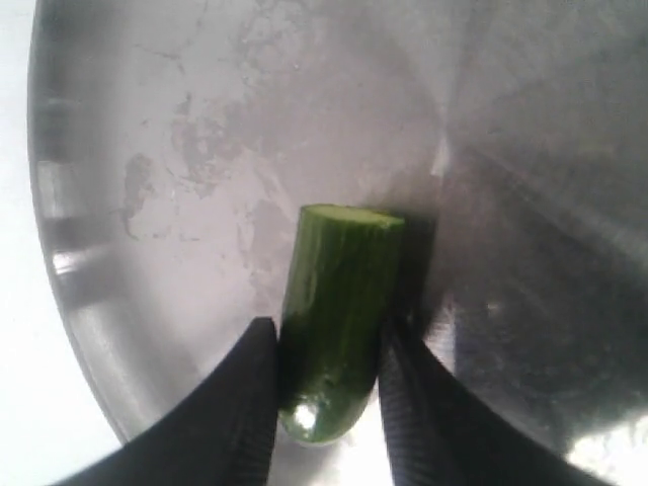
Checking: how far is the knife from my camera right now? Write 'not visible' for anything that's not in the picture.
not visible
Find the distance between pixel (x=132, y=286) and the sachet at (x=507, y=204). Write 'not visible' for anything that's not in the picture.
not visible
Compute the depth of the silver plate at (x=183, y=152) in camera coordinates. Write 'not visible' for anything that's not in the picture.
15.2 centimetres
How much distance lies between pixel (x=148, y=321) and pixel (x=640, y=433), point to point?
13.3 centimetres
distance from pixel (x=476, y=334) to the short dark green vegetable at (x=339, y=319)? Write 'not visible' for anything that's not in the picture.
3.5 centimetres
